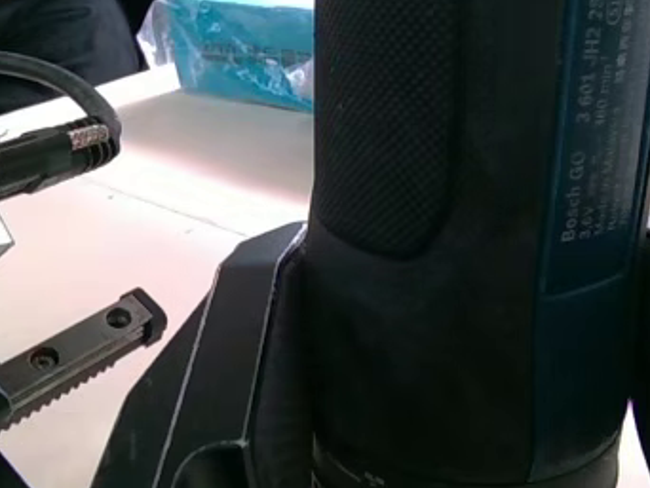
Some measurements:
Estimate the distance that separates the spot at [392, 245] and the spot at [495, 73]. [centimeters] Digits only. 1.9
How long would a straight line from the spot at [162, 204] to the spot at [21, 156] be? [centimeters] Digits only. 34.7
The spot at [21, 156] nearer to the lens than the spot at [563, 156]? (Y/N) N.
Nearer to camera: the spot at [521, 346], or the spot at [162, 204]? spot at [521, 346]
The spot at [641, 10] is how far from the camera? [centimeters] Digits only. 6.1
What's the z-distance of the spot at [495, 73] from the camera? [centimeters] Digits only. 6.1
Tell me the distance between the spot at [641, 10] and the spot at [521, 346]. [centimeters] Digits only. 3.2
